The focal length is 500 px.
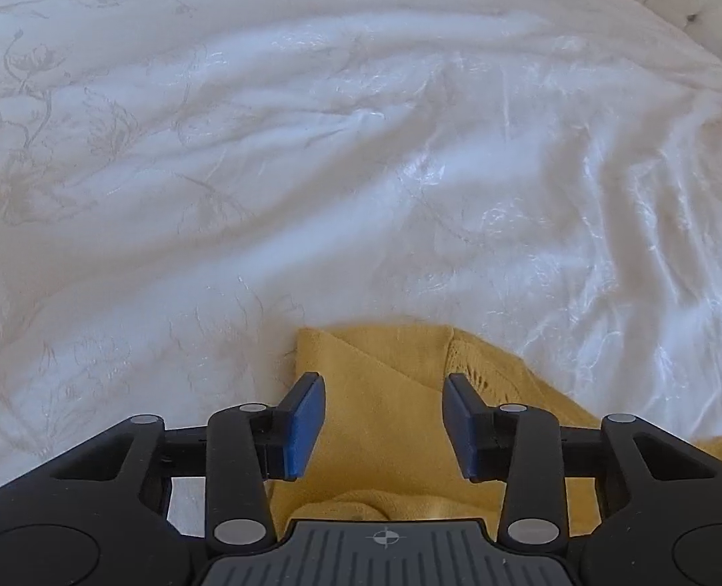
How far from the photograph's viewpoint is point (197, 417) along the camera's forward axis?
20.9 centimetres

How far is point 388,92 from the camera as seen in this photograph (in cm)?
40.2

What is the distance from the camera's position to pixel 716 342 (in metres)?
0.347

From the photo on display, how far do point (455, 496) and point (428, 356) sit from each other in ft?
0.239

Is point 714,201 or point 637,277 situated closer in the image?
point 637,277

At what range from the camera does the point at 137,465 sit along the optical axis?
7.8cm

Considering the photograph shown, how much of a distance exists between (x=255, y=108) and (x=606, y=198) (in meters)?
0.332

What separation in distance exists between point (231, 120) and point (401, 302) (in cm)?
17.3

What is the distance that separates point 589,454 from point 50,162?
30.9 cm

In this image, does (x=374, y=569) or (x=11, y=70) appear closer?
(x=374, y=569)

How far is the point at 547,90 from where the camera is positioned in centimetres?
53.4

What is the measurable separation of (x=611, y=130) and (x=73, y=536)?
0.651 meters

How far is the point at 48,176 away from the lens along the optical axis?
0.247 m

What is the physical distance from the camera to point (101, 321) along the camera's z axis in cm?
21.5

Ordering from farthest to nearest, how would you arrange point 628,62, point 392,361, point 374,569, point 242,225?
point 628,62
point 242,225
point 392,361
point 374,569

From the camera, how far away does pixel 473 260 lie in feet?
1.031

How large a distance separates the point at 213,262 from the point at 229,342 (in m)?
0.047

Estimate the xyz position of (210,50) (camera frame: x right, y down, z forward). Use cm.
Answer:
(-12.6, -19.8, 35.8)

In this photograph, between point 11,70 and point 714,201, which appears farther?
point 714,201

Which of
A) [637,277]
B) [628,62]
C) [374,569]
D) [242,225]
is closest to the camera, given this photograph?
[374,569]

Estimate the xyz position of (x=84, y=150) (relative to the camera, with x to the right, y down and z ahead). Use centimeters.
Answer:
(-17.5, -8.7, 26.6)

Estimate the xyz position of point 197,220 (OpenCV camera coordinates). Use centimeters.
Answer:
(-9.3, -4.0, 26.7)

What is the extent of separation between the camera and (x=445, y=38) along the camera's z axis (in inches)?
20.20
